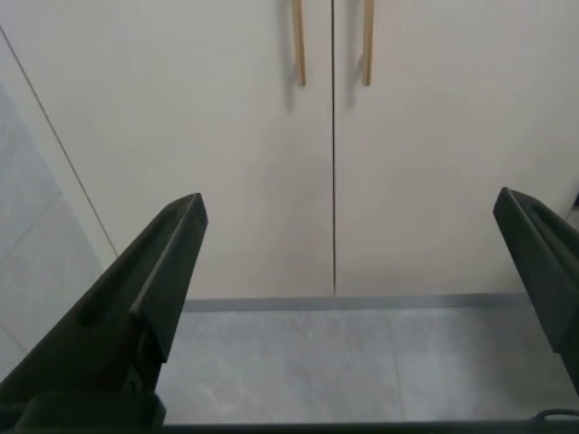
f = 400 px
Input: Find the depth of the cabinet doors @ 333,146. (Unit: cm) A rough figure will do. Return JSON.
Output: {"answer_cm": 54}
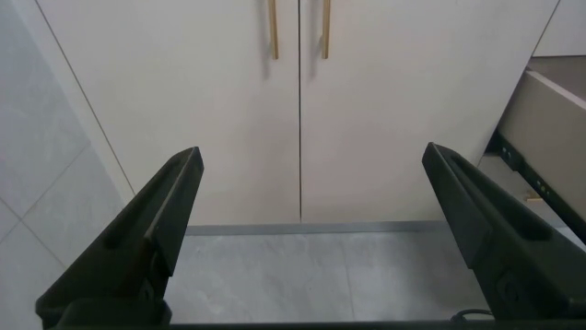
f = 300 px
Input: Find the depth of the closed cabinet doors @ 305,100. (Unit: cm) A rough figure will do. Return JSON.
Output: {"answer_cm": 53}
